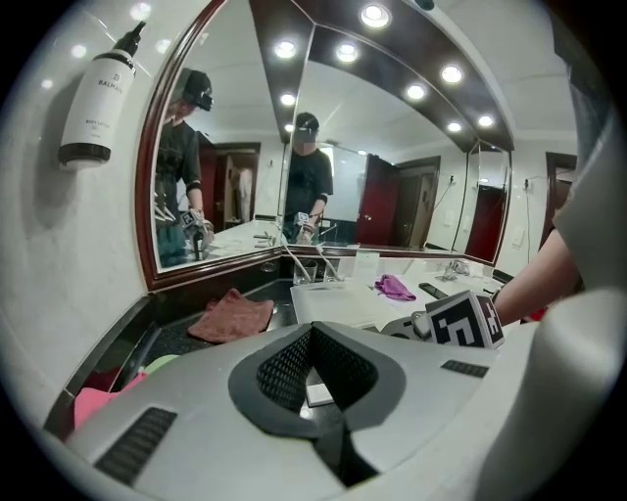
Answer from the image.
Q: How far away from the viewer does pixel (402, 203) sit (centimetres)? Just the number.
A: 196
Q: How far away from the viewer does pixel (385, 201) sit (centimetres)? Just the number.
A: 198
Q: How far away from the viewer does pixel (334, 163) sit (centimetres)? Just the number.
A: 215
Q: How far away from the viewer does pixel (236, 137) sit (centimetres)? Just the number.
A: 172
Q: How far away from the viewer does pixel (239, 211) sit (centimetres)? Just the number.
A: 248
Q: How far away from the viewer does pixel (285, 112) sit (centimetres)? Just the number.
A: 135
Q: Judge whether pixel (438, 235) lies more than 60 centimetres away from the camera.
A: Yep.
